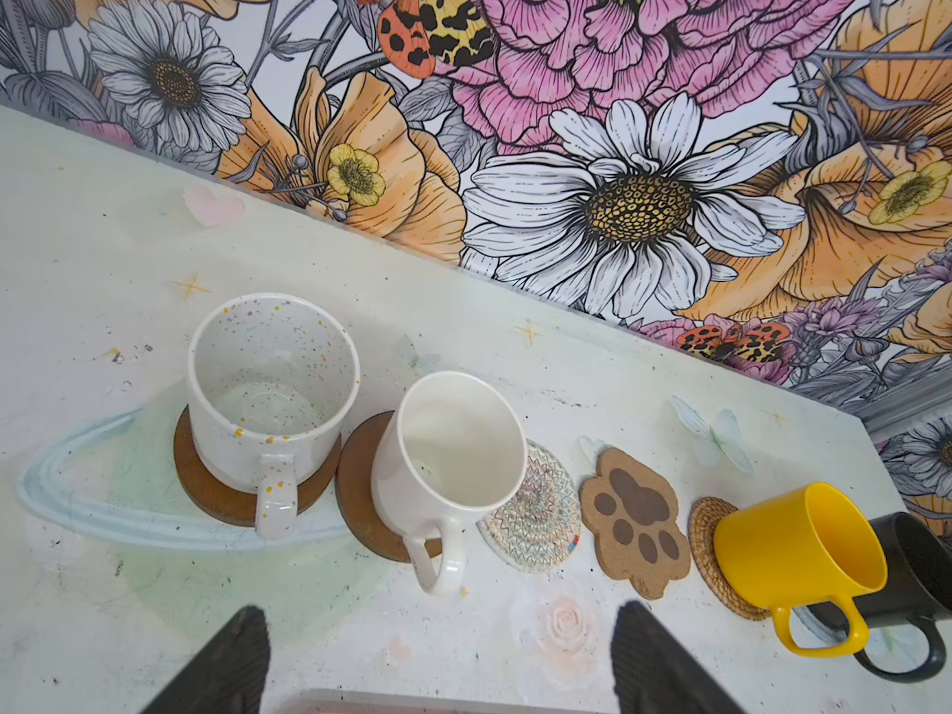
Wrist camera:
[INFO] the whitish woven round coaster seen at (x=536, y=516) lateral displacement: Right by 3.2 in.
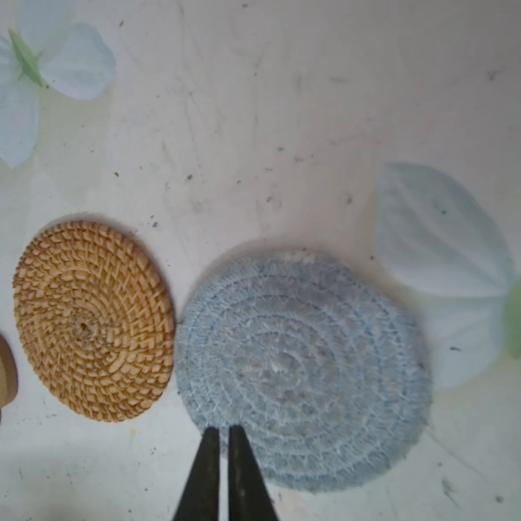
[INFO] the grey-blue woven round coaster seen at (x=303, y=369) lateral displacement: Right by 1.5 in.
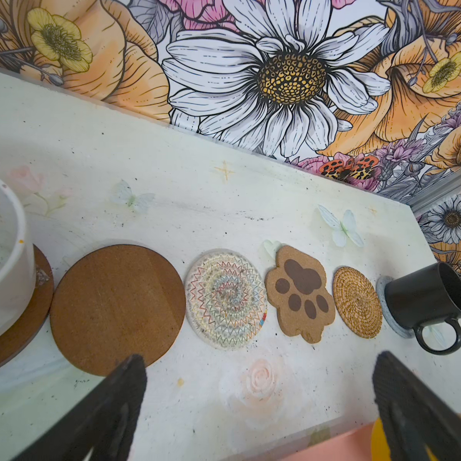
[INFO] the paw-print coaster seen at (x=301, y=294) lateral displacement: Right by 2.3 in.
